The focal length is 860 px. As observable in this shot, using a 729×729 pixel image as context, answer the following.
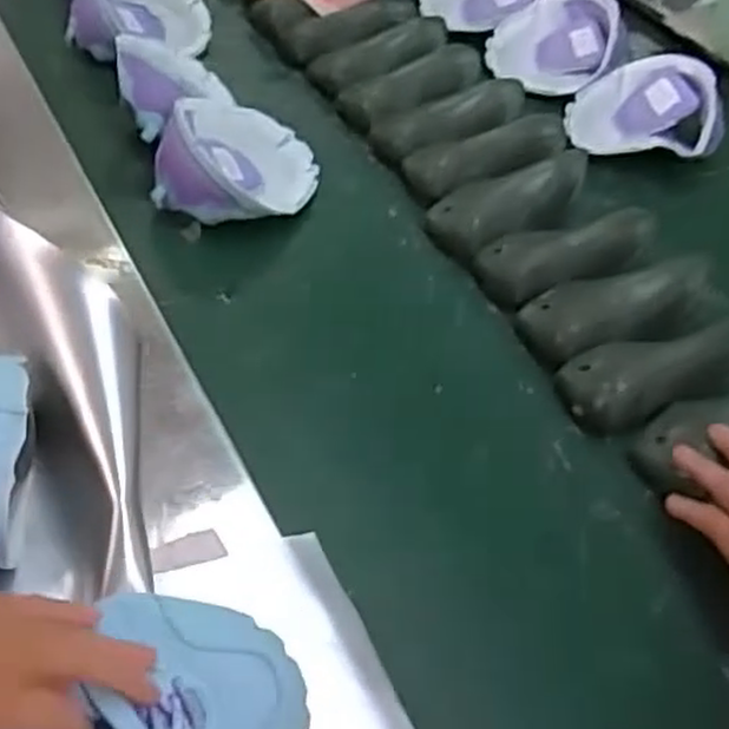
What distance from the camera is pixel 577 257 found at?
817mm

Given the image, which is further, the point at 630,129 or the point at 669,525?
the point at 630,129

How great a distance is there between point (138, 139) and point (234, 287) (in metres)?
0.233

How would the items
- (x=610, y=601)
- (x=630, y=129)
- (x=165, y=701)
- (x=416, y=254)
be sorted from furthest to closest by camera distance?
(x=630, y=129) > (x=416, y=254) > (x=610, y=601) > (x=165, y=701)

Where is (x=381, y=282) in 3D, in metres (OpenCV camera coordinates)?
(0.010, -0.071, 0.822)

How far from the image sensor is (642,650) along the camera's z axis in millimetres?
606

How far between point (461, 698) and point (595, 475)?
208mm

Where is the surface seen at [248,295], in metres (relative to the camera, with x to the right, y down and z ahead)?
(-0.108, -0.058, 0.775)

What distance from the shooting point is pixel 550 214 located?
858 mm

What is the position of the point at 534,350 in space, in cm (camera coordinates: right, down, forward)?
(13.9, -0.6, 77.6)

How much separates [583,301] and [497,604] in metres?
0.291

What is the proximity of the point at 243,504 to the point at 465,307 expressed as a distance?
12.69 inches

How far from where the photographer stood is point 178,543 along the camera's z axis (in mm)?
549

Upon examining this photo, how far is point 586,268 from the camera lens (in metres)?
0.822

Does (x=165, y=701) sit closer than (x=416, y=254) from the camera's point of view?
Yes

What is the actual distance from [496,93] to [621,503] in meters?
0.504

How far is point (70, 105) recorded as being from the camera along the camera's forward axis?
99.1 cm

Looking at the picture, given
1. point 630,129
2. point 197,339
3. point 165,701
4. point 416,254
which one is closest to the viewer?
point 165,701

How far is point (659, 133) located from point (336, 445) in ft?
1.920

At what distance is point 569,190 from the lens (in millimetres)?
874

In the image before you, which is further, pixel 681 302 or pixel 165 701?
pixel 681 302

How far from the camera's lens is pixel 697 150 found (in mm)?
986

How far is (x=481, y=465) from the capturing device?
0.669 m
